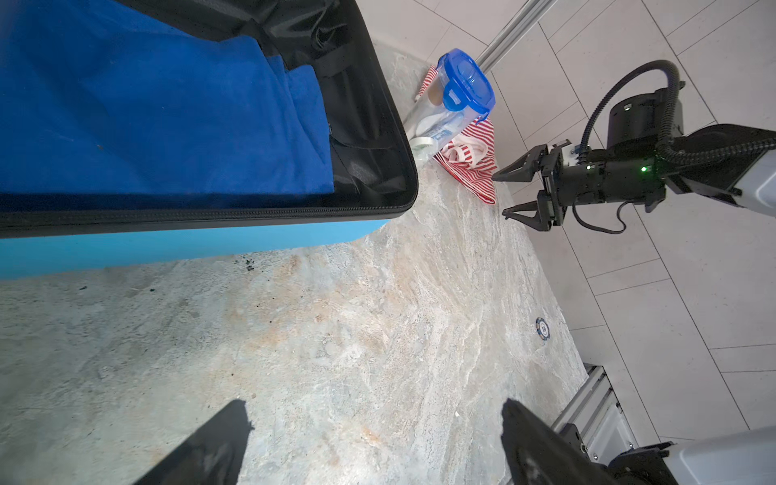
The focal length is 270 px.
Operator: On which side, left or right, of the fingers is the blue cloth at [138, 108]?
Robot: left
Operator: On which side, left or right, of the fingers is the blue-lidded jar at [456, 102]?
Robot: right
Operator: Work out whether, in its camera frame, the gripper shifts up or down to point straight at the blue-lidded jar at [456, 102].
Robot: up
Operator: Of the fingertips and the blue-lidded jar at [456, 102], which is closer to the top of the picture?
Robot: the blue-lidded jar at [456, 102]
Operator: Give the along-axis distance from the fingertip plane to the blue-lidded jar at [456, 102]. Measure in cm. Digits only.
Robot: 30.9
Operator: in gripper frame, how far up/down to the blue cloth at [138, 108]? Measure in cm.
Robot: 8.7 up
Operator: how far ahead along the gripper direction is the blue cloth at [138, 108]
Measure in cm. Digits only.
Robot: 15.9
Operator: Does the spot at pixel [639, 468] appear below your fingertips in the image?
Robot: yes
